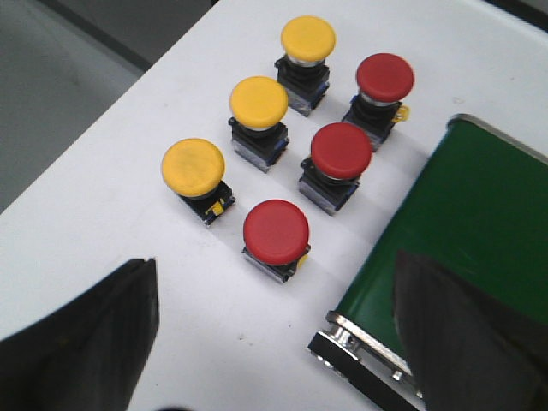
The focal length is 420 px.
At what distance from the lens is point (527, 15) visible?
0.396 m

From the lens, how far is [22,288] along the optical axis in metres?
0.297

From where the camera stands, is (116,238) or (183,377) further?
(116,238)

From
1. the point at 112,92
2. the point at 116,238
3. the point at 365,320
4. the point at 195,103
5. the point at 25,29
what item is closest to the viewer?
the point at 365,320

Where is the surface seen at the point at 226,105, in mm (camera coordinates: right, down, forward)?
(-41, -68, 355)

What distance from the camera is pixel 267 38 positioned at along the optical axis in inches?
15.03

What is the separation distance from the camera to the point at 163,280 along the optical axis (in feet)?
0.986

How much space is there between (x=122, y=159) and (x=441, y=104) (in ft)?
0.876

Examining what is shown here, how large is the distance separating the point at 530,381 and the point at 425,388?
38 millimetres

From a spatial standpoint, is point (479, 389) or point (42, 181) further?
point (42, 181)

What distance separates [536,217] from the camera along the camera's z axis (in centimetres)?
24.9

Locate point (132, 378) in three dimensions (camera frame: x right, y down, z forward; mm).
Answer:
(-33, 44, 98)

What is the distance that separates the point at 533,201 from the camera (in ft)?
0.829

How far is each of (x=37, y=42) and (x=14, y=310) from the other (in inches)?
50.68

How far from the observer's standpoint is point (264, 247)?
0.767ft

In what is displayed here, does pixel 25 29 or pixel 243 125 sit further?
pixel 25 29

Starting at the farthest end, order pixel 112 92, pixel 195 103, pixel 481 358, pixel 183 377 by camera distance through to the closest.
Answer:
pixel 112 92
pixel 195 103
pixel 183 377
pixel 481 358

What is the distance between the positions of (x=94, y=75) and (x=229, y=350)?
119.8 cm

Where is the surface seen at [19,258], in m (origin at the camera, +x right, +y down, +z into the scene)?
(-0.184, 0.052, 0.305)

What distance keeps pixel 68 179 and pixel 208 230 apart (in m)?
0.118

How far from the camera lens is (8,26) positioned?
134.4cm

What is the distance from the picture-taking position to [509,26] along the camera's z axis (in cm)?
39.1

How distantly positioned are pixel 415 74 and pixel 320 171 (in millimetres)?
167
